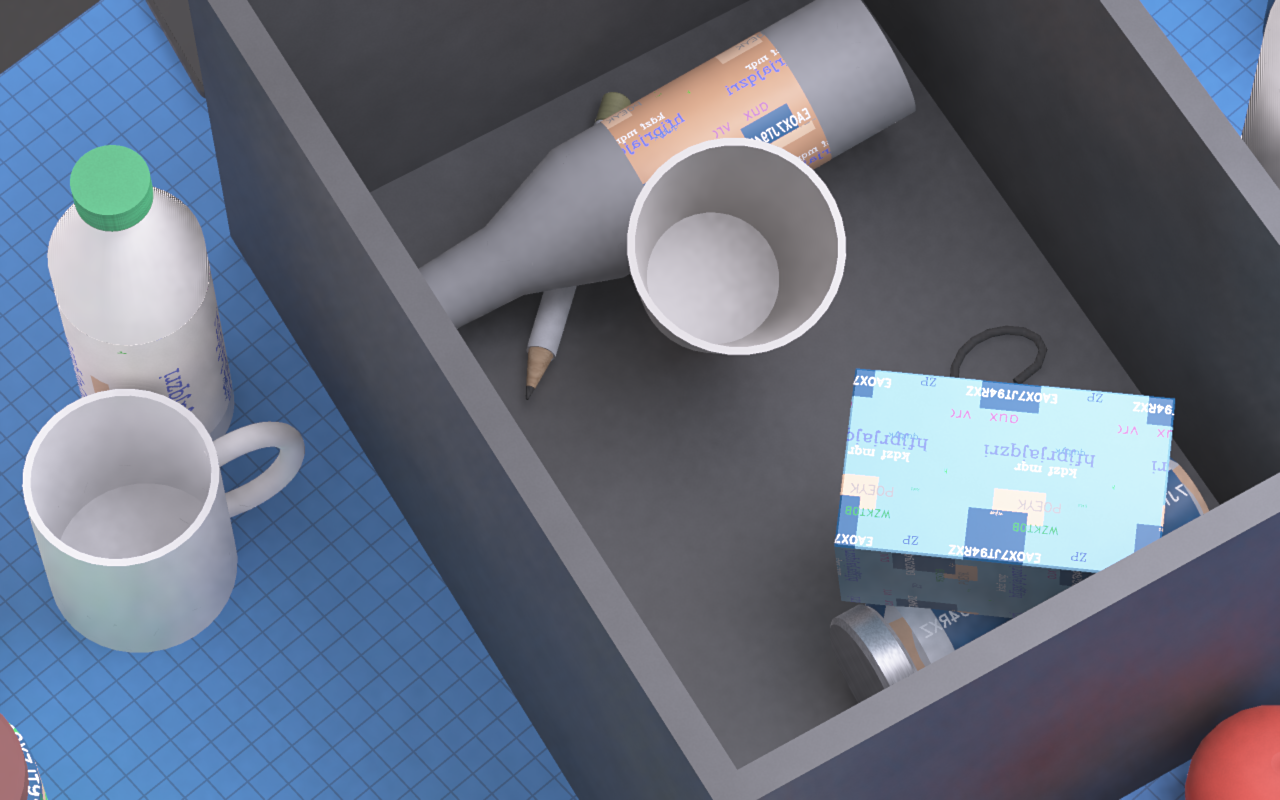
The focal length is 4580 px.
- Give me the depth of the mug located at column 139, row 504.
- It's about 6.1 ft away.
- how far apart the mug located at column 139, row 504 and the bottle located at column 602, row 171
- About 0.8 ft.
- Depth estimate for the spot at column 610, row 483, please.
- About 6.1 ft.
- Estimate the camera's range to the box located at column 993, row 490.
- The box located at column 993, row 490 sits about 5.6 ft away.
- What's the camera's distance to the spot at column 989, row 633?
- It's roughly 5.2 ft from the lens.
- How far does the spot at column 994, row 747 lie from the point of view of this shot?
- 5.5 ft.
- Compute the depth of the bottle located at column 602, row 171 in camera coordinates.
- 6.1 ft, roughly.
